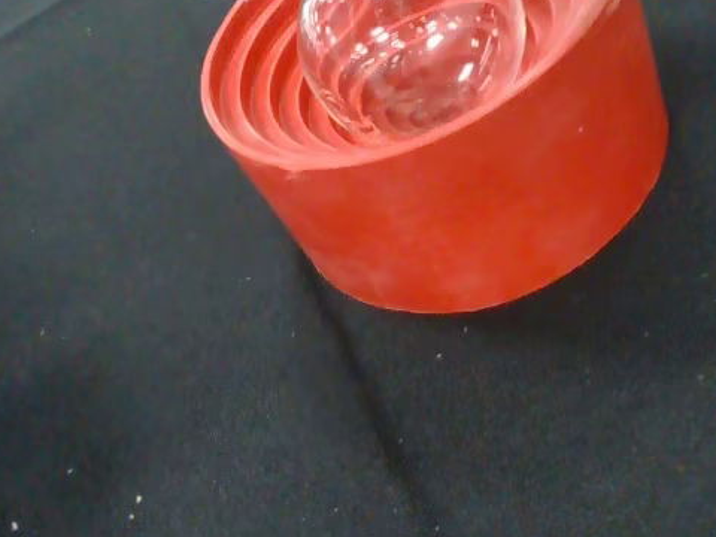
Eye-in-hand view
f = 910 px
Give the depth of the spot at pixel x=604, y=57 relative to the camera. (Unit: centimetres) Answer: Approx. 17 centimetres.
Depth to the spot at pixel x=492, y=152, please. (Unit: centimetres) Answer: Approx. 16 centimetres.
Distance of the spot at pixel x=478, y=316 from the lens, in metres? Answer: Approx. 0.19 metres.
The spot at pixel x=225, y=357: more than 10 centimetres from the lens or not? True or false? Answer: True.
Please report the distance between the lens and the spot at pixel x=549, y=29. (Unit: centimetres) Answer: Approx. 19 centimetres.
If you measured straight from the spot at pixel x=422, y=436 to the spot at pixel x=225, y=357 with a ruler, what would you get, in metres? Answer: Approx. 0.06 metres.
